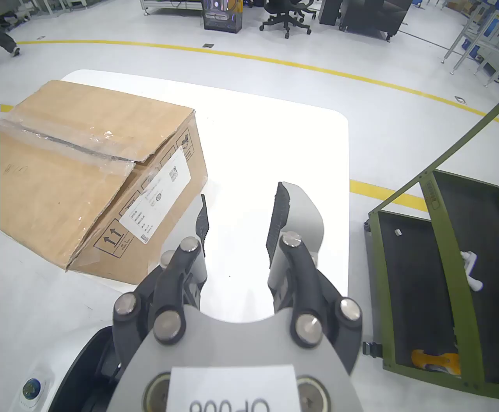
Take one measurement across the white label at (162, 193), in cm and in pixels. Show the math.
True span ≈ 12.6 cm
Edge pixels: (131, 233), (186, 163)
Span in pixels = √((186 − 131)² + (233 − 163)²) = 89 px
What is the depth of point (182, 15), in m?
2.651
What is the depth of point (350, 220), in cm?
106.9
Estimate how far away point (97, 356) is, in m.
0.487
